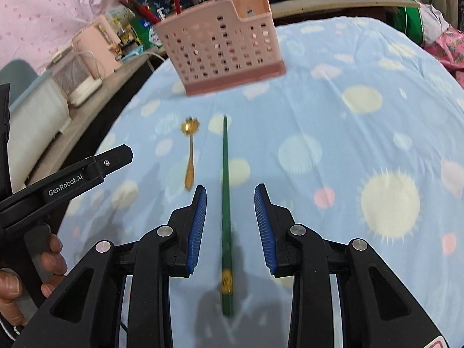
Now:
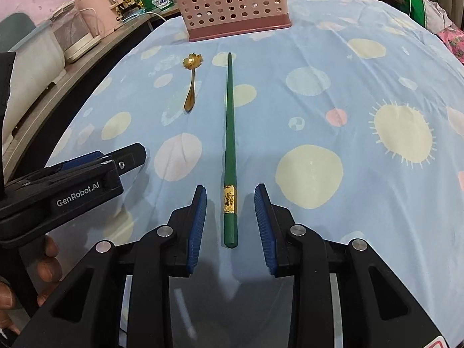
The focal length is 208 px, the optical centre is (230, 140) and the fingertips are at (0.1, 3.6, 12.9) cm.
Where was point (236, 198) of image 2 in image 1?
[232, 279]
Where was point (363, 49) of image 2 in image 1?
[358, 102]
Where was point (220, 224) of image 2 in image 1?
[220, 299]
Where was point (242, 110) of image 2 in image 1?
[237, 190]
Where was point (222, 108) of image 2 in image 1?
[218, 187]
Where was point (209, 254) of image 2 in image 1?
[210, 310]
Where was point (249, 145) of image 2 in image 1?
[244, 231]
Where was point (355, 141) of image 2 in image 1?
[339, 222]
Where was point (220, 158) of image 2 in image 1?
[218, 242]
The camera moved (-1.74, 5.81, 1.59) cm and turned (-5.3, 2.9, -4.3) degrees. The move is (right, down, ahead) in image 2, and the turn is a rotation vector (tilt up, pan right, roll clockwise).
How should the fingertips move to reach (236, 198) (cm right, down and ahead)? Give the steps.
Match in image 1: (232, 279)
Lens distortion: too large to triangulate
Depth by eye ≈ 13.1 cm
Right of the camera = (x - centre x) * depth / focal length = (236 - 230) * 13.1 / 208 = 0.4 cm
Down from the camera = (y - centre y) * depth / focal length = (198 - 140) * 13.1 / 208 = 3.7 cm
From the fingertips = (right, down, depth) - fingertips = (0.4, 3.7, 13.1) - (0.1, 3.6, 12.9) = (0.3, 0.1, 0.2) cm
Between the fingers? yes
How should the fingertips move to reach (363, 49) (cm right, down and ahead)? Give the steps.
Match in image 1: (358, 102)
Lens distortion: too large to triangulate
Depth by eye ≈ 20.2 cm
Right of the camera ≈ 16.6 cm
Down from the camera ≈ -11.4 cm
From the fingertips = (right, down, depth) - fingertips = (16.6, -11.4, 20.2) - (0.1, 3.6, 12.9) = (16.5, -15.0, 7.3) cm
Between the fingers? no
